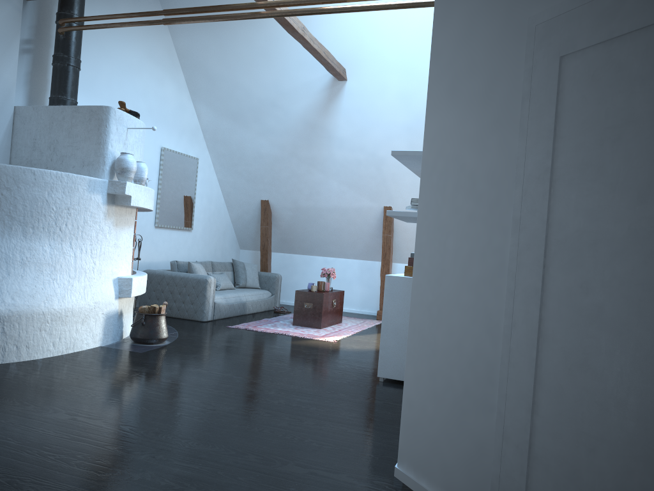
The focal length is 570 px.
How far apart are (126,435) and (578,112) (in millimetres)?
2718

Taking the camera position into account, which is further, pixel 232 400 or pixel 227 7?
pixel 227 7

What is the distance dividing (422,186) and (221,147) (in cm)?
717

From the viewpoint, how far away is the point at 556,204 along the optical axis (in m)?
2.03

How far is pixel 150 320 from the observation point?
5708 millimetres

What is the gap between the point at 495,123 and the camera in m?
2.37

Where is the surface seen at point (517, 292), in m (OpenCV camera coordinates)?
(0.73, 0.18, 2.16)

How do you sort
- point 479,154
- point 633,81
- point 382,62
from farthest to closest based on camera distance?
point 382,62
point 479,154
point 633,81

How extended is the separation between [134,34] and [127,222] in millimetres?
3278

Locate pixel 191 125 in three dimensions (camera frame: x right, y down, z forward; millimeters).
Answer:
(-2176, -1929, 9126)

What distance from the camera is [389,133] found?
328 inches

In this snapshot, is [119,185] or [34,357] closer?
[34,357]

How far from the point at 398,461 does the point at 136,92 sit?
6644mm

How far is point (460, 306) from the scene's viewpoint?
8.14 ft

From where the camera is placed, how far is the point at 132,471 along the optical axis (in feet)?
8.65

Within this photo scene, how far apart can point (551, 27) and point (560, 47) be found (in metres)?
0.10

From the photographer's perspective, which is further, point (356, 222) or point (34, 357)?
point (356, 222)

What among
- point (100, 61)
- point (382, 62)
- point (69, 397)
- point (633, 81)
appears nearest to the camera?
point (633, 81)

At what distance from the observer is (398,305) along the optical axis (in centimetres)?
486

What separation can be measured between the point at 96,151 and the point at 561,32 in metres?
4.61

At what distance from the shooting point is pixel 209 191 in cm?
976

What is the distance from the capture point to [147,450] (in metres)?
2.91

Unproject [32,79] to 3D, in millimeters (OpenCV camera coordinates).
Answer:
(-3238, -1821, 6222)
